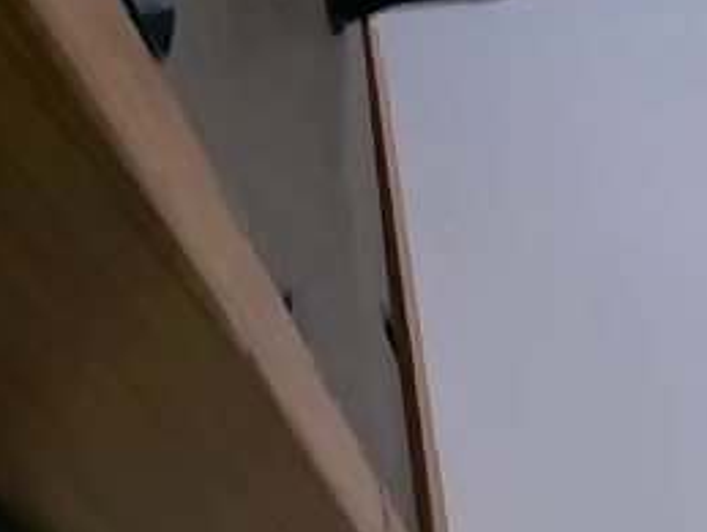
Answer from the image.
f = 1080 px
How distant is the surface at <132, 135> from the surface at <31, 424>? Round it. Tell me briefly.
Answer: Roughly 1 inch.
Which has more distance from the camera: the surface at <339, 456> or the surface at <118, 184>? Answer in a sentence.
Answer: The surface at <339, 456> is deeper.
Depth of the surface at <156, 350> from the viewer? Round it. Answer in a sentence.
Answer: I'd say 3 inches.
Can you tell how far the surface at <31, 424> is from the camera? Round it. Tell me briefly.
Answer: Roughly 3 inches from the viewpoint.
